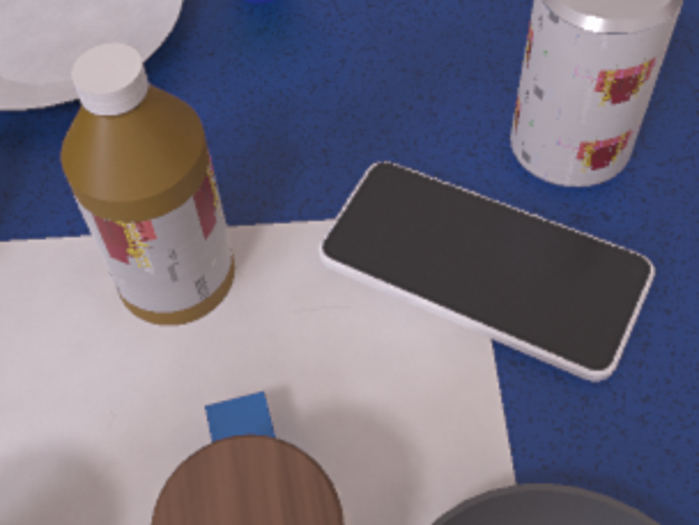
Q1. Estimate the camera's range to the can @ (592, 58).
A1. 443 mm

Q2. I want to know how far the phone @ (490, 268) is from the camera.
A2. 489 mm

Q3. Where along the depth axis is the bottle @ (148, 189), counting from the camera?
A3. 390 mm

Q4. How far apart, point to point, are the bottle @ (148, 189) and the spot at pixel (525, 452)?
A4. 214 mm

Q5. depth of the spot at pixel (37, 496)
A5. 432 mm

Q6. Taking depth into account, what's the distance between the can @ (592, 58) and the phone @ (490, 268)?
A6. 116 mm

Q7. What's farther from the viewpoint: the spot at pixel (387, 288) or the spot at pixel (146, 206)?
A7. the spot at pixel (387, 288)

